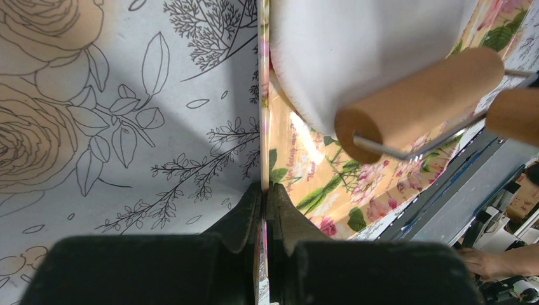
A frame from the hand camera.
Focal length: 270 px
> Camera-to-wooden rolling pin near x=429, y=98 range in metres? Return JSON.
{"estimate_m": 0.129}
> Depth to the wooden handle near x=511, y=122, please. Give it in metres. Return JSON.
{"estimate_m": 0.130}
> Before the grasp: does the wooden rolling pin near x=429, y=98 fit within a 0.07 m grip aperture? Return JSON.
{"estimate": true}
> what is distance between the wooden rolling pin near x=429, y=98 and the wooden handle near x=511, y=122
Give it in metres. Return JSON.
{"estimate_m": 0.042}
